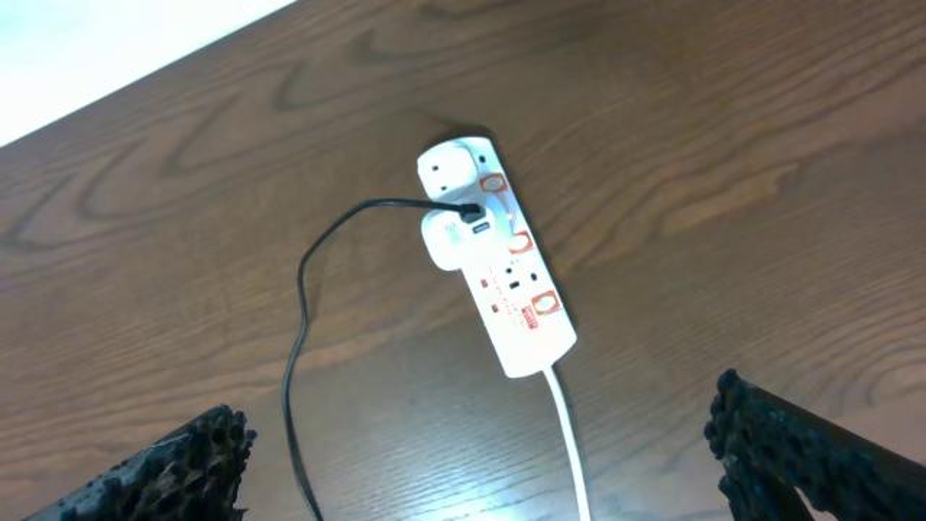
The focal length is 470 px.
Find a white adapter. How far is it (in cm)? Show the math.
Position in the image: (483, 246)
Edge pixels: (436, 145), (538, 370)
Apparent span = √((538 − 436)² + (370 − 145)²) = 247 px
True span ≈ 20.7 cm
Depth = focal length × true span ÷ apparent span = 470 × 20.7 ÷ 247 = 39.4 cm
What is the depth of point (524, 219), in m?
0.417
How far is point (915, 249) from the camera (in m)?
0.368
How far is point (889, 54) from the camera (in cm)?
38.3
